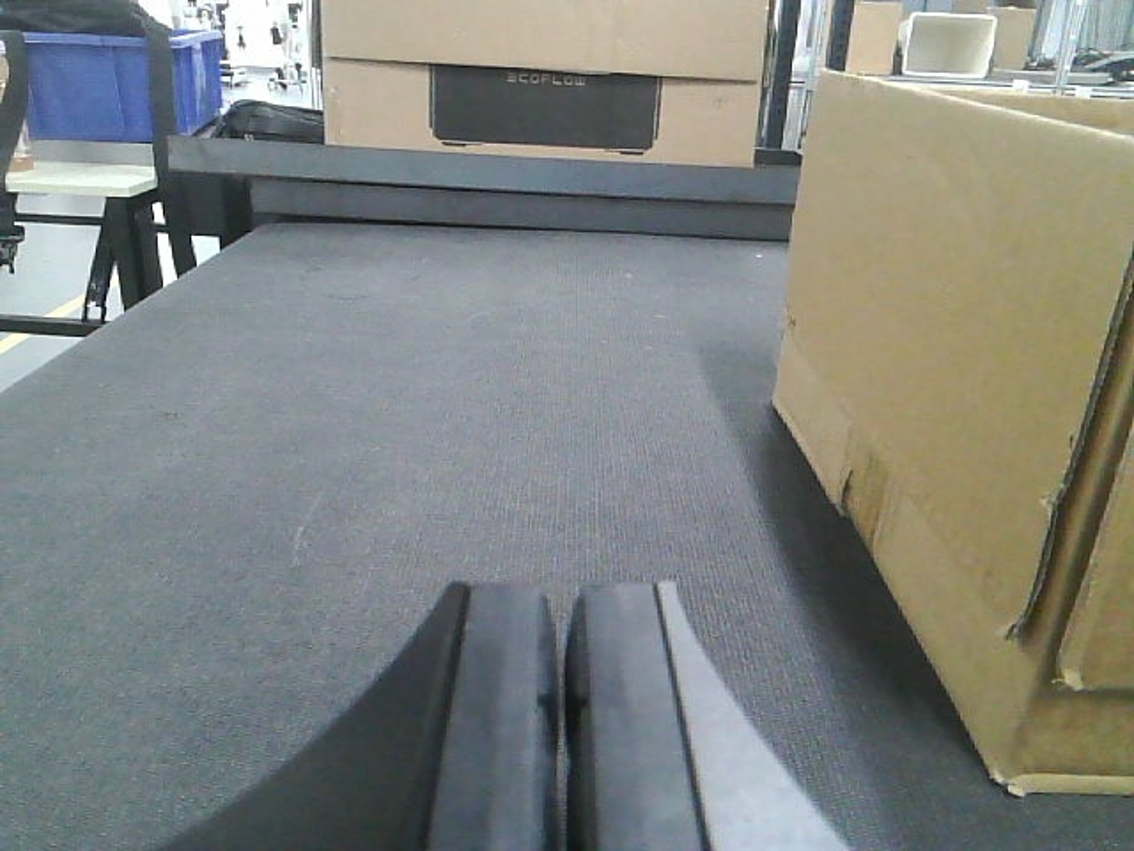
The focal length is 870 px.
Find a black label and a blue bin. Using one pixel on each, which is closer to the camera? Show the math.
Black label: at (548, 80), depth: about 91.1 cm
Blue bin: at (132, 87), depth: about 132.0 cm
Depths: 91.1 < 132.0
Closer to the camera: black label
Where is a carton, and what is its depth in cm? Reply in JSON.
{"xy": [964, 373], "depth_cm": 29.5}
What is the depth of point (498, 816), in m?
0.066
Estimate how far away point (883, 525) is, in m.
0.372
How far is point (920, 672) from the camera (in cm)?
32.5
